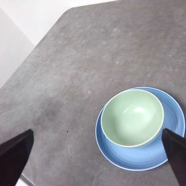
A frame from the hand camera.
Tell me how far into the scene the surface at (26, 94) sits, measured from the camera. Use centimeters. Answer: 67.9
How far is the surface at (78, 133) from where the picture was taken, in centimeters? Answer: 47.0
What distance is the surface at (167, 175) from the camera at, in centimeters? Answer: 32.6
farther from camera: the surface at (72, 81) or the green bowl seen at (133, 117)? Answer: surface at (72, 81)
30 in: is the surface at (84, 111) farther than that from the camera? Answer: no
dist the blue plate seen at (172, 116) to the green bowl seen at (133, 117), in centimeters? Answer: 8.9
